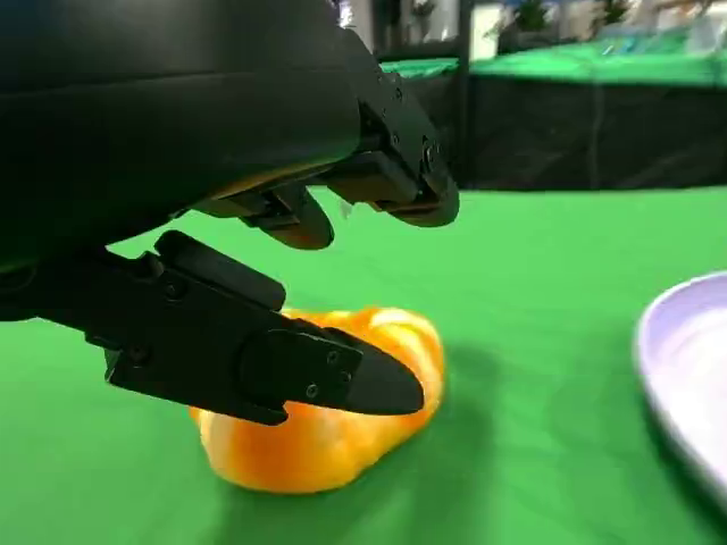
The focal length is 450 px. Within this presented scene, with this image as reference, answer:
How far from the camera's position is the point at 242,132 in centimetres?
6.8

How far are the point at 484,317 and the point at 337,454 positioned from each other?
138mm

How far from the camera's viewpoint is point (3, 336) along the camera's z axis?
11.58 inches

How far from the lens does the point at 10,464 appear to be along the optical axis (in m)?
0.189

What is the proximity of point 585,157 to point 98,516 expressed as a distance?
877 mm

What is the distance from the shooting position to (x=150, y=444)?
0.192m

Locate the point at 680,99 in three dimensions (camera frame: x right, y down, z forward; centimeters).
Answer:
(51.9, -29.3, 73.7)

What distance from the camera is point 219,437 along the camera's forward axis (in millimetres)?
149

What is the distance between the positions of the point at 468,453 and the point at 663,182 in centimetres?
83.0

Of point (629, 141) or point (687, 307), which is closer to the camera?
point (687, 307)

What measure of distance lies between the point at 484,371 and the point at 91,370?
21.3cm

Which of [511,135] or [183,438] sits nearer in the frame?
[183,438]

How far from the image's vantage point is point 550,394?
195 mm

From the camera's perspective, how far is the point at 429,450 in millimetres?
175

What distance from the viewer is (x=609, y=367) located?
20.8 centimetres

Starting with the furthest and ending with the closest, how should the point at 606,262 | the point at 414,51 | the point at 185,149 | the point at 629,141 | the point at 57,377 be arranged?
the point at 414,51 → the point at 629,141 → the point at 606,262 → the point at 57,377 → the point at 185,149

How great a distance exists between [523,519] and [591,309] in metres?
0.146

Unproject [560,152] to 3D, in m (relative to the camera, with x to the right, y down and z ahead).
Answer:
(0.354, -0.227, 0.826)

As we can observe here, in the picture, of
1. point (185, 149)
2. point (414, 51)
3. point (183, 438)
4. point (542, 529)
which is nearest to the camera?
point (185, 149)

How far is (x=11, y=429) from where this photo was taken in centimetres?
21.0

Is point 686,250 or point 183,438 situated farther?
point 686,250

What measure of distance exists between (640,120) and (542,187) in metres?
0.193

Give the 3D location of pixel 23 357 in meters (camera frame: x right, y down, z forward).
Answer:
(-0.209, 0.050, 0.267)
